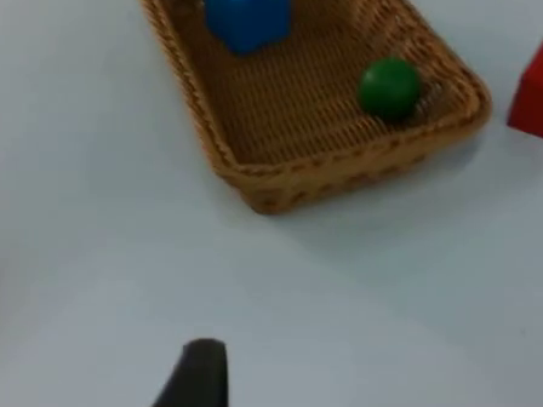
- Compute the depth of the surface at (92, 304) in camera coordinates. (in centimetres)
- 45.1cm.
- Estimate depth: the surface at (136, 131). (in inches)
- 21.7in.
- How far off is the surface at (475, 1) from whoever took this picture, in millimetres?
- 653mm.
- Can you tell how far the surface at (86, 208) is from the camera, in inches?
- 19.7in.
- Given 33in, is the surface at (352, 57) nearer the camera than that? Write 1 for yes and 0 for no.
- 1
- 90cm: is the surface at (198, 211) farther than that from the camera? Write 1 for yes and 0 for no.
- 0
